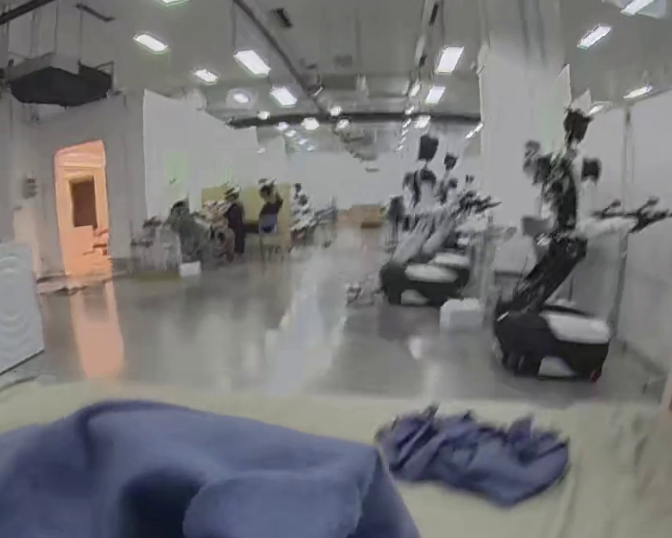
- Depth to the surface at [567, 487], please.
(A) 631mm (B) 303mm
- A
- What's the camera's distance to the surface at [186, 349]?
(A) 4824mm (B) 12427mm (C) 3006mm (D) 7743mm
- C
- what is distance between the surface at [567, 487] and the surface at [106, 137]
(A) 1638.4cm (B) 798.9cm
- B
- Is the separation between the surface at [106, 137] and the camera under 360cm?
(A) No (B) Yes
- A
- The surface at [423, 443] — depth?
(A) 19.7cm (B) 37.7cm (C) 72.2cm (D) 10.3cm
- C
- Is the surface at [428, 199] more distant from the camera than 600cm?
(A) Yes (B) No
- B
